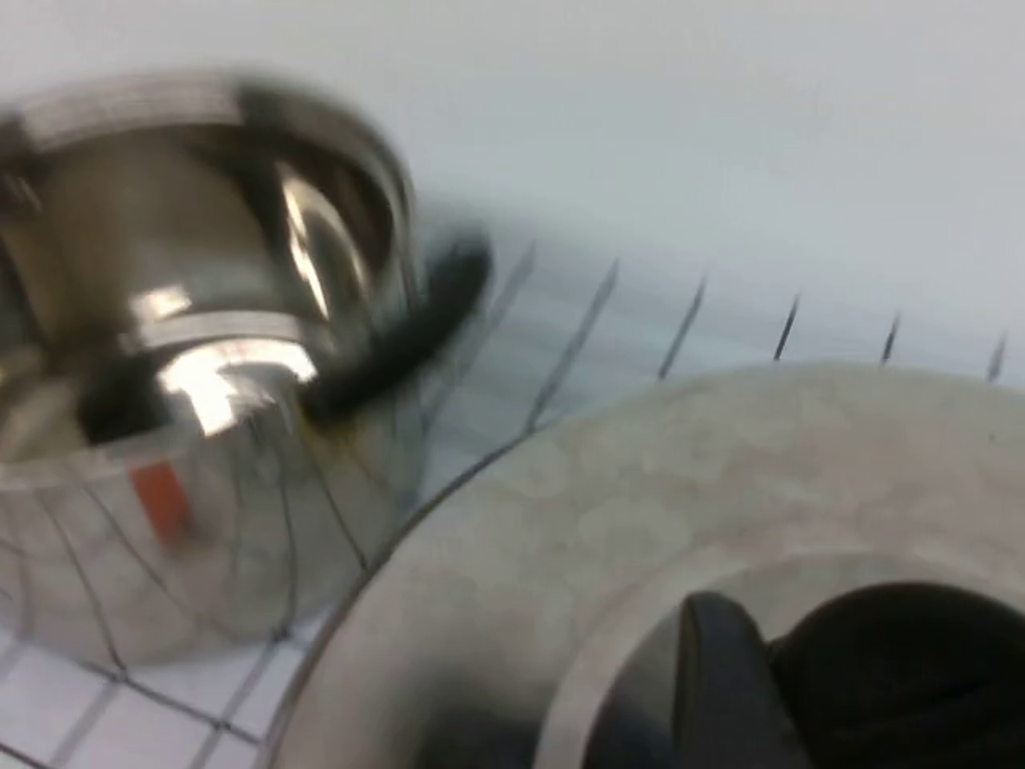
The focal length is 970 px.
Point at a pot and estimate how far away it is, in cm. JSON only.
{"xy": [221, 316], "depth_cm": 48.0}
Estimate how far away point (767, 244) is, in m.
0.511
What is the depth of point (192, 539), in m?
0.338
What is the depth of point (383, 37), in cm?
51.4
